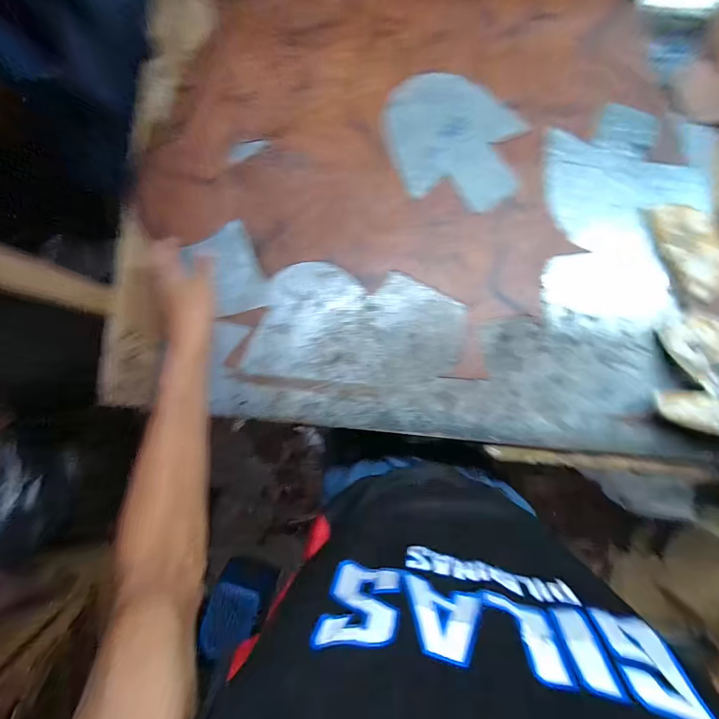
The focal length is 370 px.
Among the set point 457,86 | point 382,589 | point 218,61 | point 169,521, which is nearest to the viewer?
point 382,589

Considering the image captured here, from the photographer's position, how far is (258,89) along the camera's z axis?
55.2 cm

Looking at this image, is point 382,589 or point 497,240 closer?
point 382,589

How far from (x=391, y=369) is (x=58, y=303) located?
0.432 meters

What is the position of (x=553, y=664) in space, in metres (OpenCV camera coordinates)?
(0.114, 0.180, 0.218)

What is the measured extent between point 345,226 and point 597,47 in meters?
0.460

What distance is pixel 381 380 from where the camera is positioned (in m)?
0.512

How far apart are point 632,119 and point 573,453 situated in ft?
1.611

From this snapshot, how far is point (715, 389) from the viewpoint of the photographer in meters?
0.450

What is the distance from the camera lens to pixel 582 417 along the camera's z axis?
0.497m

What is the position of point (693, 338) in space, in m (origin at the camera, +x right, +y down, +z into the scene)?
(0.433, -0.027, 0.479)

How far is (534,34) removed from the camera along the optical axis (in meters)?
0.539

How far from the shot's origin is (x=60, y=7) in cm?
45.1

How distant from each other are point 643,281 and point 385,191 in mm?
393

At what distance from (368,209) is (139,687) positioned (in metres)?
0.540

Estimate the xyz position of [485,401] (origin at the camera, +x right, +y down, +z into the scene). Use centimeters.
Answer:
(17.3, 5.8, 50.8)

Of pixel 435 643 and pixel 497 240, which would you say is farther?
pixel 497 240

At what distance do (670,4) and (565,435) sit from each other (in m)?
0.659

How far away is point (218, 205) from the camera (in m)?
0.533

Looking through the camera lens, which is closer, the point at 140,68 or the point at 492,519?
the point at 492,519

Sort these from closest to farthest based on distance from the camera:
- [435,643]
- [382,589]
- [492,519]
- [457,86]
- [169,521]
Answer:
[435,643], [382,589], [169,521], [492,519], [457,86]

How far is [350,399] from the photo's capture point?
1.667 feet

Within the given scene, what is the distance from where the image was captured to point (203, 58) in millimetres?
560
